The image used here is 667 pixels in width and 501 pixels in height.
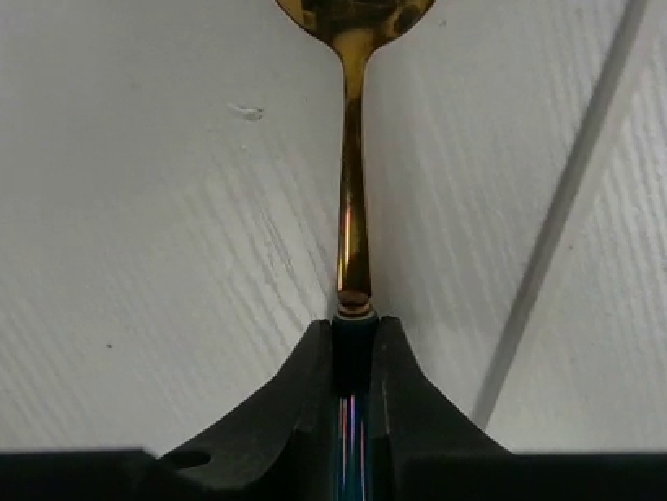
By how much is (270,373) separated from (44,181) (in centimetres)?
7.2

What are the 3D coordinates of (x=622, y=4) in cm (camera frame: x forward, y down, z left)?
(12.3, -4.9, -5.7)

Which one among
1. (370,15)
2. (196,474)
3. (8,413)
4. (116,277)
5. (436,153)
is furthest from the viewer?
(8,413)

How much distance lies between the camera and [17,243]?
0.542ft

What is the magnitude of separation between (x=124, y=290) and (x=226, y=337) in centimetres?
2.8

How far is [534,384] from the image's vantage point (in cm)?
15.5

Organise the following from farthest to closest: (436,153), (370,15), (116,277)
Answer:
(116,277) → (436,153) → (370,15)

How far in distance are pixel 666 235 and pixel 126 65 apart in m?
0.125

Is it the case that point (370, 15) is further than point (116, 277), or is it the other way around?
point (116, 277)

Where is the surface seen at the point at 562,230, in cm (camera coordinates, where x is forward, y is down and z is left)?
(14.1, -0.5, -5.1)

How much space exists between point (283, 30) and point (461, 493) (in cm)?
12.1

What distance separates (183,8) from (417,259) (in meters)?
0.075

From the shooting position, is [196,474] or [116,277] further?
[116,277]

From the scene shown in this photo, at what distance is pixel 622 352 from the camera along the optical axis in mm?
148

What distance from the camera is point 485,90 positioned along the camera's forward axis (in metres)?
0.133

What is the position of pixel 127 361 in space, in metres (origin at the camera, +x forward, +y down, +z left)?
(0.172, 0.029, 0.054)

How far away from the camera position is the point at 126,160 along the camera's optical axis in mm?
152

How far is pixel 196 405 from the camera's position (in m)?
0.174

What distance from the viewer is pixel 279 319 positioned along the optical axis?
160 mm

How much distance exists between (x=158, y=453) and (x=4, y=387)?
4.6 centimetres

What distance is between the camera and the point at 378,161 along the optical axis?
14.2cm

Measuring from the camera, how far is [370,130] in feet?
0.460
